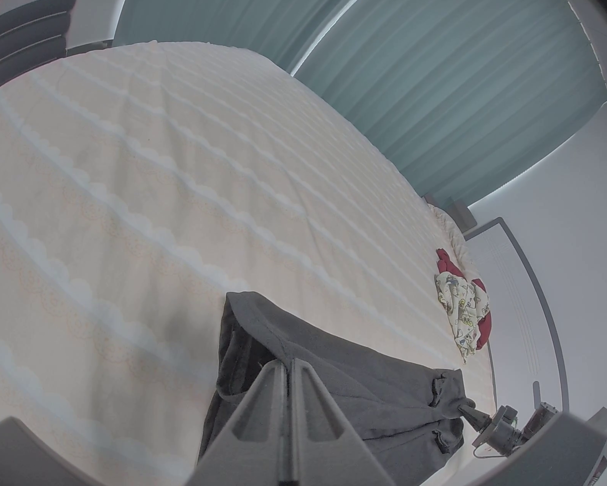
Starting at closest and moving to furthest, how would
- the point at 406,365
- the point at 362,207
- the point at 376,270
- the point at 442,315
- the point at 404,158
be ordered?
the point at 406,365 < the point at 376,270 < the point at 362,207 < the point at 442,315 < the point at 404,158

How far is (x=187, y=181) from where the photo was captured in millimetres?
198

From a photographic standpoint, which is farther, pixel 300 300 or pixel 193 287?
pixel 300 300

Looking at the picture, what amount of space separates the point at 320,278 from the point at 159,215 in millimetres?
198

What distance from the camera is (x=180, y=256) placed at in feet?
0.51

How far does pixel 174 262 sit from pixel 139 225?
0.155ft

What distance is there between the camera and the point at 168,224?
16.2 cm

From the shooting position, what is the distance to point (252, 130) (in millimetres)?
341

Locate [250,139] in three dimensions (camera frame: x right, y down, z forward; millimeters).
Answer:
(-89, -180, 319)

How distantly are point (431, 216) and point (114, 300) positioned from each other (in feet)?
4.81

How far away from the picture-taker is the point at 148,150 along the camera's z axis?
7.18 inches

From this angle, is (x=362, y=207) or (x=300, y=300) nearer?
(x=300, y=300)

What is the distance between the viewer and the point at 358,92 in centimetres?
114.4

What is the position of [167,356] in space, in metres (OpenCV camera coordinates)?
(-0.098, 0.081, 0.111)

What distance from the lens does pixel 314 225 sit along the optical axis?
308 millimetres

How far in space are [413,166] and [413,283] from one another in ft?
4.54

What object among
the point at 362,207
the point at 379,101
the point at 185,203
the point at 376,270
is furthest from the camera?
the point at 379,101

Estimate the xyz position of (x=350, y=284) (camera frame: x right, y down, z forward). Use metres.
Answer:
(0.070, 0.061, 0.292)

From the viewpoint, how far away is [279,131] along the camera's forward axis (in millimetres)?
406

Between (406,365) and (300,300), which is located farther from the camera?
(406,365)

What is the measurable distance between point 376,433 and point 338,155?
2.050 ft

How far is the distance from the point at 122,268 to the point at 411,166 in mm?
1800

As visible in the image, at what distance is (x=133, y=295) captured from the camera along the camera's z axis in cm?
11.5
